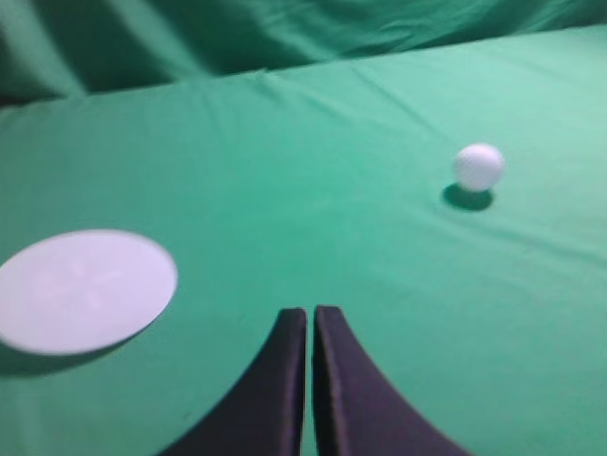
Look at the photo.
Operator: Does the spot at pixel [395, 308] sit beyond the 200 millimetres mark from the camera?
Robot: yes
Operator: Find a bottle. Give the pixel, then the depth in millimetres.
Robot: bottle not found
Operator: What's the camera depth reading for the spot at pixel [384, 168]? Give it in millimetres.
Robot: 465
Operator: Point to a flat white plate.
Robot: [78, 288]
